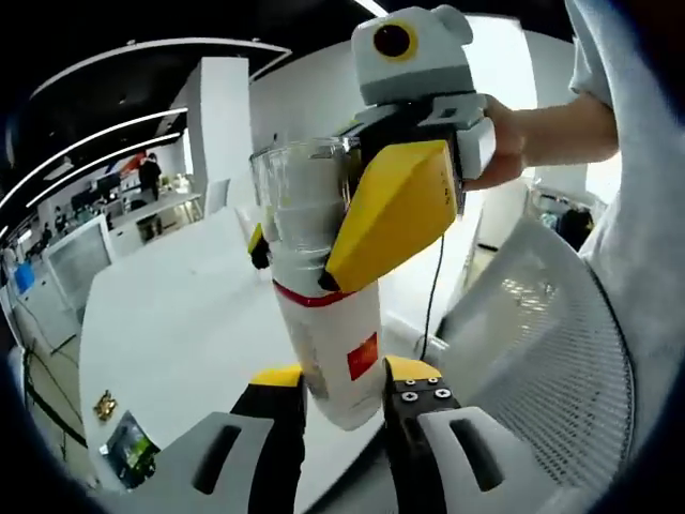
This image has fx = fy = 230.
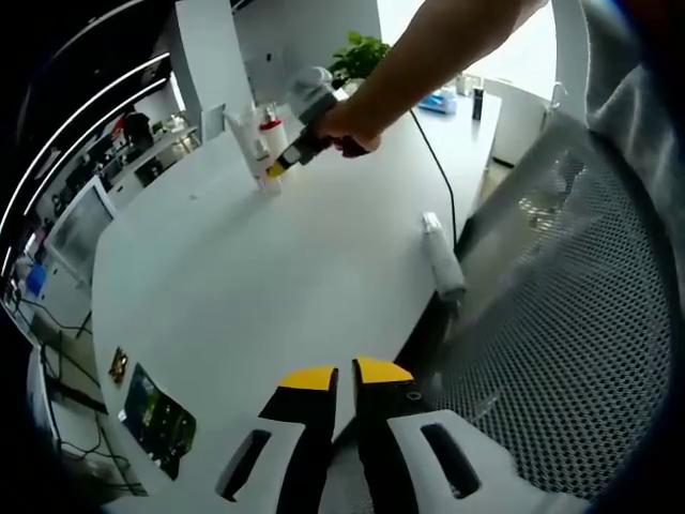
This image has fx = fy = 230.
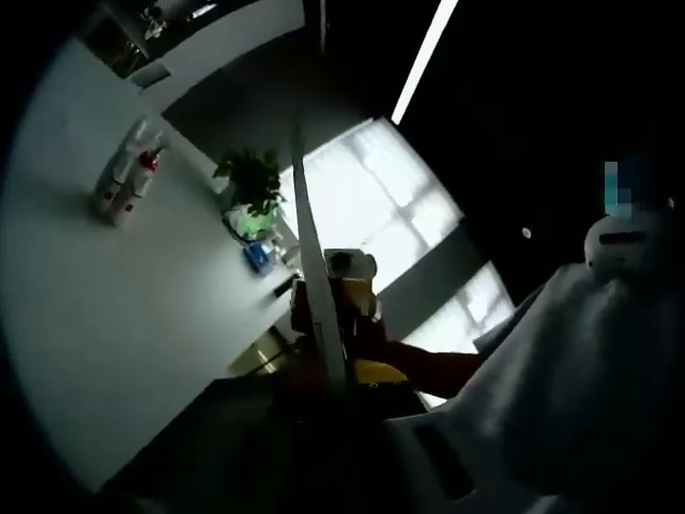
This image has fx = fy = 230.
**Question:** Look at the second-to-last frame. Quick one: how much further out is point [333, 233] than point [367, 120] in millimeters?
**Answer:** 82

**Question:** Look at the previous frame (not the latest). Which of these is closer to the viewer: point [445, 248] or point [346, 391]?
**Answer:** point [346, 391]

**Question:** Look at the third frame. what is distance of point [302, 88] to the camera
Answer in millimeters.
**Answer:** 2402

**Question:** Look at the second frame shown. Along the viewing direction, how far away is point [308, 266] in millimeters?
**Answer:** 284

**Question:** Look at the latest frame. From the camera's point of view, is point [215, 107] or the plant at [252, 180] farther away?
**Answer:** point [215, 107]

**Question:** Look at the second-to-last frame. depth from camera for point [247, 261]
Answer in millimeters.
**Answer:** 303

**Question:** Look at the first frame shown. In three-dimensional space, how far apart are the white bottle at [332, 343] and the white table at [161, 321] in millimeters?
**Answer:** 493

